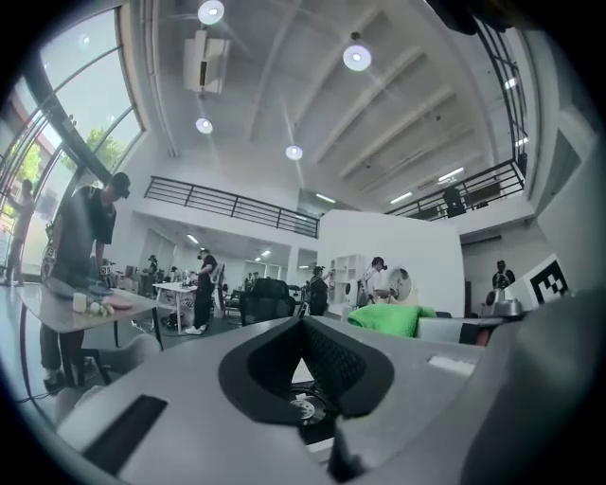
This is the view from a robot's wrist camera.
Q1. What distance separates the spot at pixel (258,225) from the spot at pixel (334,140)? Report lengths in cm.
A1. 391.7 centimetres.

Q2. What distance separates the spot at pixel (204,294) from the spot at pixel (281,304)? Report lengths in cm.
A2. 174.7 centimetres.

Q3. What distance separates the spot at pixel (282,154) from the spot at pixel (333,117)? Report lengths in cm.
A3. 239.4 centimetres.

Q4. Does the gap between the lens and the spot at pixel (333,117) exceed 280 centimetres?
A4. Yes.

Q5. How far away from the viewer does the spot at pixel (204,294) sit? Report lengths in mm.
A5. 2125 millimetres.

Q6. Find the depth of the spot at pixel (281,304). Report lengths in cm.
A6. 124.1 centimetres.

